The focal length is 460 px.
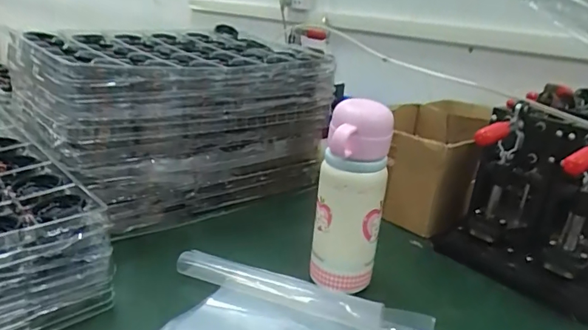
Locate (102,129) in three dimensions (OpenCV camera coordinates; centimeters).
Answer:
(-23.3, -4.3, 55.5)

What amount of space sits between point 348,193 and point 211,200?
0.915 ft

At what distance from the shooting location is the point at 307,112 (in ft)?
2.583

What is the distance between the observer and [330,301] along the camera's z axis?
480mm

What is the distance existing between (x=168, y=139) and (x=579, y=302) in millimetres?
555

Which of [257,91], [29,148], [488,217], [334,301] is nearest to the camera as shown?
[334,301]

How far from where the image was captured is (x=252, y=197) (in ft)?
2.482

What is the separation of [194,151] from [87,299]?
0.912 feet

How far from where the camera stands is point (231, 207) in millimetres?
721

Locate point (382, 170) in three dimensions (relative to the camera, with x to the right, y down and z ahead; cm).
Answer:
(9.5, 0.6, 49.1)

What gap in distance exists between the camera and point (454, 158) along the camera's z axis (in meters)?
0.654

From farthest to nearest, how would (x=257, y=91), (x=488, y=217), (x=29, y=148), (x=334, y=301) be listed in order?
1. (x=257, y=91)
2. (x=488, y=217)
3. (x=29, y=148)
4. (x=334, y=301)

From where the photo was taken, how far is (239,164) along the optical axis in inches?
28.02

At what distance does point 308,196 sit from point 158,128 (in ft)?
1.019

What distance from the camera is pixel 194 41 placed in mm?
897

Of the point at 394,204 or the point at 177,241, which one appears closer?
the point at 177,241

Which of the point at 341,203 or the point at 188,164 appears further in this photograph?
the point at 188,164

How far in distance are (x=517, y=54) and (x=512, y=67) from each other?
34mm

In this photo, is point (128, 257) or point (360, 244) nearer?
point (360, 244)

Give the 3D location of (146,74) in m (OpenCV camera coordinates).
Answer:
(-0.193, -0.118, 0.594)

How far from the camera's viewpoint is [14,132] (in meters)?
0.626

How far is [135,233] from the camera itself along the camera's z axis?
60.8cm

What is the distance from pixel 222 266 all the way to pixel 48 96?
298 millimetres
